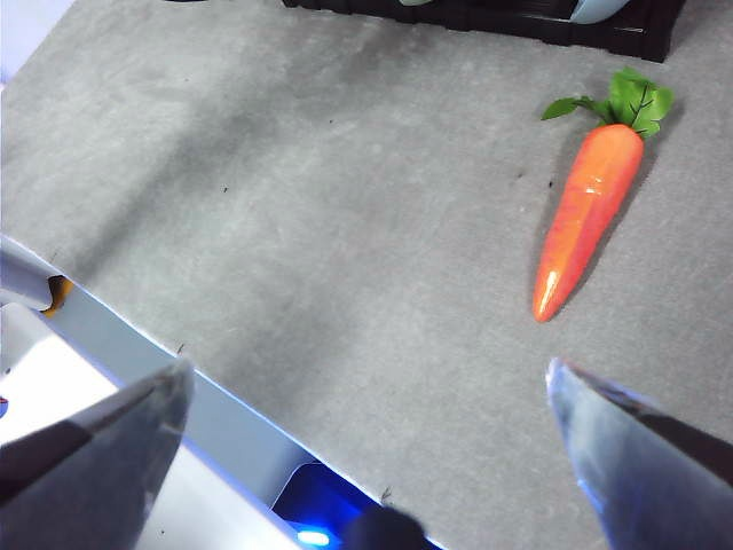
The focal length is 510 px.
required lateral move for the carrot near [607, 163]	Right.
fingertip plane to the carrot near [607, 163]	223 millimeters.
